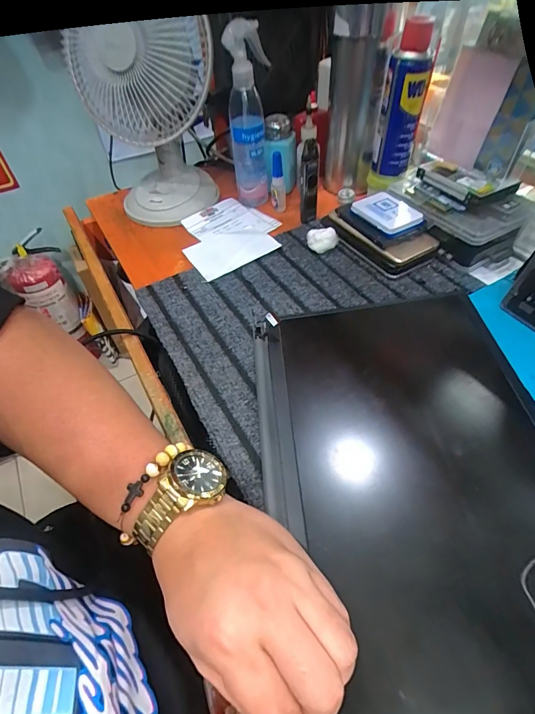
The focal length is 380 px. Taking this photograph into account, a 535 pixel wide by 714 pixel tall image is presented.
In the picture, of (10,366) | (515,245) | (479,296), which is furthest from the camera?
(515,245)

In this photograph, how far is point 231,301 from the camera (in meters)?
0.461

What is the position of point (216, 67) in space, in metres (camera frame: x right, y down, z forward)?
(-0.069, -0.391, 0.510)

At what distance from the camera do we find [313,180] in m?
0.542

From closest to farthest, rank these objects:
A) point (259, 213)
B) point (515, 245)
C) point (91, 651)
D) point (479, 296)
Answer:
point (91, 651)
point (479, 296)
point (515, 245)
point (259, 213)

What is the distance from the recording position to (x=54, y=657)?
19.8cm

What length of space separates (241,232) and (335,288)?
0.596 feet

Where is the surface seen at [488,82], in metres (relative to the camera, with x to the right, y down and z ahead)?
(0.327, -0.405, 0.558)

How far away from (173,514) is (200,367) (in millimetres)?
178

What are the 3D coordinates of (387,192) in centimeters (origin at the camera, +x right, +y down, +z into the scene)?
(16.3, -22.3, 51.2)

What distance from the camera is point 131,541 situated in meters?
0.275

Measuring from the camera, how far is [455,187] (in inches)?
18.03

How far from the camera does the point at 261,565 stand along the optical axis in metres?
0.213

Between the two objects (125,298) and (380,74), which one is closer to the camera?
(380,74)

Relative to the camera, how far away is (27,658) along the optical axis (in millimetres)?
187

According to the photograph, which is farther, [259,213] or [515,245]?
[259,213]

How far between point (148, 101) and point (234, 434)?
42.6 cm

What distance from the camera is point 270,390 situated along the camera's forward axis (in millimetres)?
366

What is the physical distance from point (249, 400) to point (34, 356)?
0.184 metres

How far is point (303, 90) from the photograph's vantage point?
595mm

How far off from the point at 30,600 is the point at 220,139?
0.706 m

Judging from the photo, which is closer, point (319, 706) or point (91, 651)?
point (319, 706)

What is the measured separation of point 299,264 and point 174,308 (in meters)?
0.173
